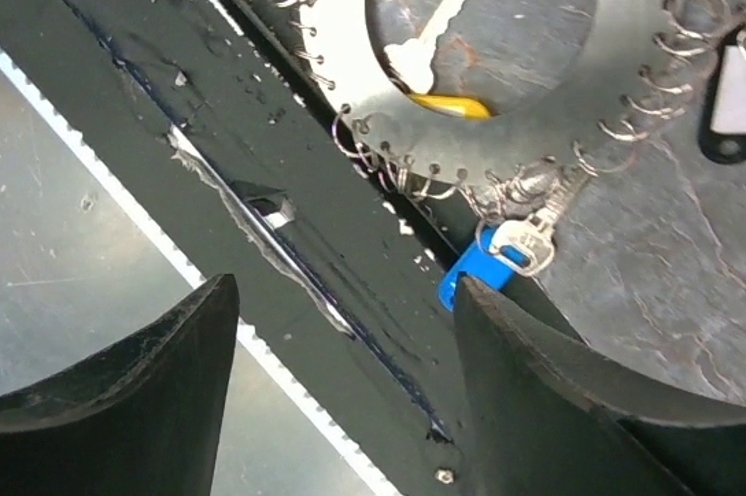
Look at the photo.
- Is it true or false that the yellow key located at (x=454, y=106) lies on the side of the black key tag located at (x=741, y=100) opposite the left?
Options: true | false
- false
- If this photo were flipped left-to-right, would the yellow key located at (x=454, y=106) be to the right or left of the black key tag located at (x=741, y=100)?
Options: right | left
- right
